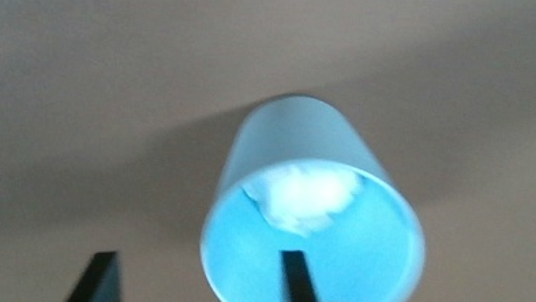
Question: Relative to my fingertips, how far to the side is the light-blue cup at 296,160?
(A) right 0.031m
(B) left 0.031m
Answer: (A) right 0.031m

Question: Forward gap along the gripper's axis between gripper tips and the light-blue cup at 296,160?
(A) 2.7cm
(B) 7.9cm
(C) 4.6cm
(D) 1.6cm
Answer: (D) 1.6cm

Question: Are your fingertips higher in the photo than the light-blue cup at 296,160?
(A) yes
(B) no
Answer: (B) no

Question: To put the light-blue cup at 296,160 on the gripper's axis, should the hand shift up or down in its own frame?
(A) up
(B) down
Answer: (A) up

